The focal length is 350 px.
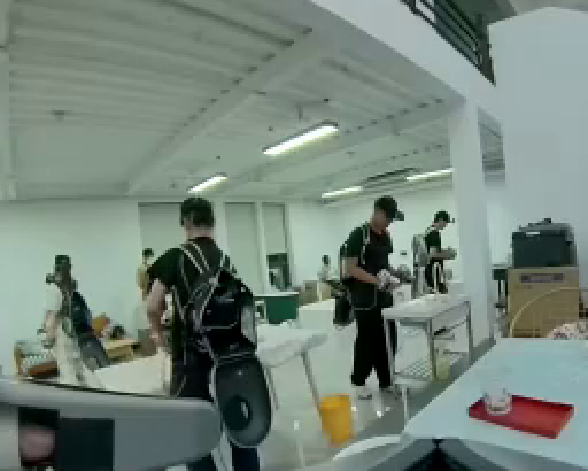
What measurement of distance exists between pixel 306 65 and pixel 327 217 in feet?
14.363

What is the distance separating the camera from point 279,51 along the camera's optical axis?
272.0 cm

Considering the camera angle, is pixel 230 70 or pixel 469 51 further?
pixel 469 51

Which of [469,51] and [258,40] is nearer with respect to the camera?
[258,40]

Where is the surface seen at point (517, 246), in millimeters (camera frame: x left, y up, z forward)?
(-1915, -68, 2607)

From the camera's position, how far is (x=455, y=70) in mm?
2823

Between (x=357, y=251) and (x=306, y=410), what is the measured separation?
1.381 metres

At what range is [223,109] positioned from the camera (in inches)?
133.97

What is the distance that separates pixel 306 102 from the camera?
3.671 meters

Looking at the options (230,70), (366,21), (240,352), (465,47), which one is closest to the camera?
(240,352)

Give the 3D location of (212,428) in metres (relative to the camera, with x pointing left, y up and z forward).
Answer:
(0.039, -0.078, 0.143)

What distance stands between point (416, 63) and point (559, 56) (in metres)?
1.991

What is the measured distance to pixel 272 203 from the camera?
6.793 metres

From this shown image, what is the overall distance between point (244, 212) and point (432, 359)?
4.963 metres

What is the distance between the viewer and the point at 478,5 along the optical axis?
5.302 metres

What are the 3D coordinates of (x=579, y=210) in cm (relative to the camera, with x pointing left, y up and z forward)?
(-272.8, 33.1, 263.4)

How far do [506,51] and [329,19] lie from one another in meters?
2.710

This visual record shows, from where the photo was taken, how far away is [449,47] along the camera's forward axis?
9.158 feet

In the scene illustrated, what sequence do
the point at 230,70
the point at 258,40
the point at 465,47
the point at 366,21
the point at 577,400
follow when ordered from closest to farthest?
1. the point at 577,400
2. the point at 366,21
3. the point at 258,40
4. the point at 230,70
5. the point at 465,47

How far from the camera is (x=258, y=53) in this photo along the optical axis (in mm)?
2772

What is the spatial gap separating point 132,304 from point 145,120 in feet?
11.900

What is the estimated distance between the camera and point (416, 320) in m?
2.328

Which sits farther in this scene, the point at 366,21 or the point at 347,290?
the point at 347,290
